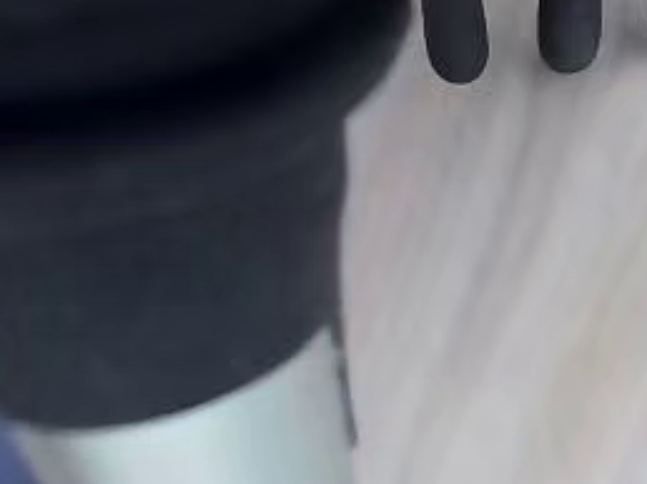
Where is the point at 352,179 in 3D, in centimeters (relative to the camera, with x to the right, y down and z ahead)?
(0.8, -1.7, 20.1)

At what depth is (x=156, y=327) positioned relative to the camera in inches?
2.10

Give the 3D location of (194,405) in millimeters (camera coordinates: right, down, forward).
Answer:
(-9, 11, 56)

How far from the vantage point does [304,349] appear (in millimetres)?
58

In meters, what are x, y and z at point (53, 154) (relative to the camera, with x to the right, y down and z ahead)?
(-0.015, -0.005, 0.048)

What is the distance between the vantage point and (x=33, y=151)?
48 mm

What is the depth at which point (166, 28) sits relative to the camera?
0.150 feet

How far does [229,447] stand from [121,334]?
12mm

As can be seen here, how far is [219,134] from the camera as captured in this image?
0.05 metres

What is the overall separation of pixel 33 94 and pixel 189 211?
0.01 m

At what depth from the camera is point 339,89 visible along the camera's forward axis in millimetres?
53

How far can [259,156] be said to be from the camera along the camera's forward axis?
5.1 centimetres

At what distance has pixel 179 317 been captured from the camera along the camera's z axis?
2.10 inches

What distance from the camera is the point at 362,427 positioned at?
0.20 meters

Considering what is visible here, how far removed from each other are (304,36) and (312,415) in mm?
29
